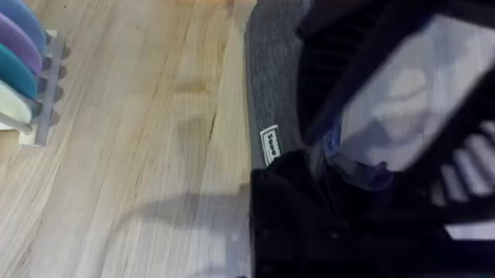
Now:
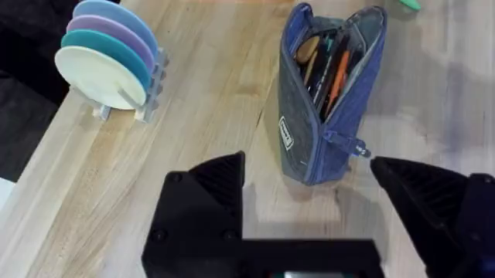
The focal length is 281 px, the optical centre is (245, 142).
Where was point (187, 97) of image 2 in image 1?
[103, 103]
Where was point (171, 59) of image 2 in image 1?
[73, 47]
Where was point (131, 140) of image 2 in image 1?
[18, 177]
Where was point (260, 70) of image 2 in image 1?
[206, 58]
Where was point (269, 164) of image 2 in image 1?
[234, 190]
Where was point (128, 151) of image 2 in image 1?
[15, 195]
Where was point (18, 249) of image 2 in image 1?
out of view
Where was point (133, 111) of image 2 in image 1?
[15, 132]
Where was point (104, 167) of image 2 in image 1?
out of view
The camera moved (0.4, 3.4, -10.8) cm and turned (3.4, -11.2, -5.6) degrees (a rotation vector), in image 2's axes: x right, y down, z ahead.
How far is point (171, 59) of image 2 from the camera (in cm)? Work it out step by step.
Same point in image 1: (73, 47)
Lens distortion: small
With the camera's turn undone = (73, 47) rotated by (-3.4, 11.2, 5.6) degrees = (151, 61)
Disparity in x = 151 - 171 = -20 px
Pixels from centre = 151 - 245 = -94 px
Depth = (focal length · move right - pixels from centre · move ahead) / disparity = (281 · 0.4 - (-94) · (-10.8)) / (-20) = (112.4 - 1015.2) / (-20) = -902.8 / (-20) = 45.1 cm
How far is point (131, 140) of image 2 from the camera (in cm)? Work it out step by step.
Same point in image 1: (18, 177)
Lens distortion: small
With the camera's turn undone = (18, 177) rotated by (-3.4, 11.2, 5.6) degrees = (93, 171)
Disparity in x = 93 - 131 = -38 px
Pixels from centre = 93 - 245 = -152 px
Depth = (focal length · move right - pixels from centre · move ahead) / disparity = (281 · 0.4 - (-152) · (-10.8)) / (-38) = (112.4 - 1641.6) / (-38) = -1529.2 / (-38) = 40.2 cm
